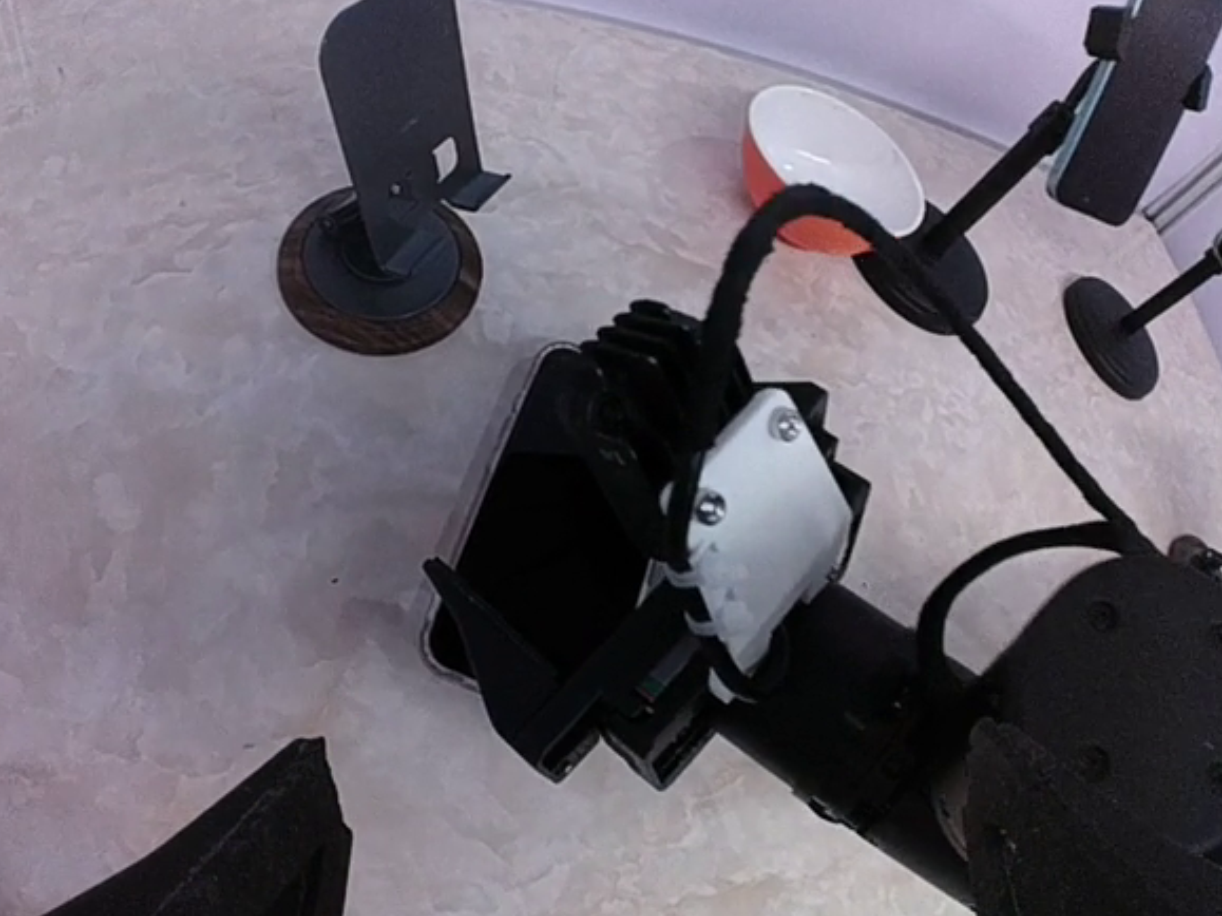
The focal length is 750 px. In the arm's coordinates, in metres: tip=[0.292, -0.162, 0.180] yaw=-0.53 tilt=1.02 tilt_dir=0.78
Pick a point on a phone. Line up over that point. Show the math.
Phone: at (1109, 159)
Spot straight below the gripper: (463, 788)
Gap right in the image ≈ 0.253 m
Gap up in the image ≈ 0.254 m
Image right, in the arm's axes = (cos(yaw), sin(yaw)) = (cos(-0.53), sin(-0.53)) = (0.863, -0.506)
Image up, in the arm's axes = (-sin(yaw), cos(yaw)) = (0.506, 0.863)
Move = gap right × image right + gap up × image up = 0.253 × (0.863, -0.506) + 0.254 × (0.506, 0.863) = (0.347, 0.091) m
Goal = tip + move = (0.292, -0.162) + (0.347, 0.091) = (0.639, -0.071) m
Distance to move = √(0.347² + 0.091²) = 0.359 m
Lined up to begin with (within 0.02 m)? 0.359 ≥ 0.02, so no
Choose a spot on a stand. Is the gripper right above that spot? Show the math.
Stand: at (391, 260)
Spot straight below the gripper: (463, 788)
Gap right in the image ≈ -0.050 m
Gap up in the image ≈ 0.177 m
Image right, in the arm's axes = (cos(yaw), sin(yaw)) = (cos(-0.53), sin(-0.53)) = (0.863, -0.506)
Image up, in the arm's axes = (-sin(yaw), cos(yaw)) = (0.506, 0.863)
Move = gap right × image right + gap up × image up = -0.050 × (0.863, -0.506) + 0.177 × (0.506, 0.863) = (0.046, 0.178) m
Goal = tip + move = (0.292, -0.162) + (0.046, 0.178) = (0.338, 0.016) m
Distance to move = √(0.046² + 0.178²) = 0.184 m
Lined up (within 0.02 m)? 0.184 ≥ 0.02, so no
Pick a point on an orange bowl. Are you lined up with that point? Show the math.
Orange bowl: at (803, 138)
Spot straight below the gripper: (463, 788)
Gap right in the image ≈ 0.164 m
Gap up in the image ≈ 0.353 m
Image right, in the arm's axes = (cos(yaw), sin(yaw)) = (cos(-0.53), sin(-0.53)) = (0.863, -0.506)
Image up, in the arm's axes = (-sin(yaw), cos(yaw)) = (0.506, 0.863)
Move = gap right × image right + gap up × image up = 0.164 × (0.863, -0.506) + 0.353 × (0.506, 0.863) = (0.320, 0.222) m
Goal = tip + move = (0.292, -0.162) + (0.320, 0.222) = (0.612, 0.060) m
Distance to move = √(0.320² + 0.222²) = 0.389 m
Lined up (within 0.02 m)? 0.389 ≥ 0.02, so no
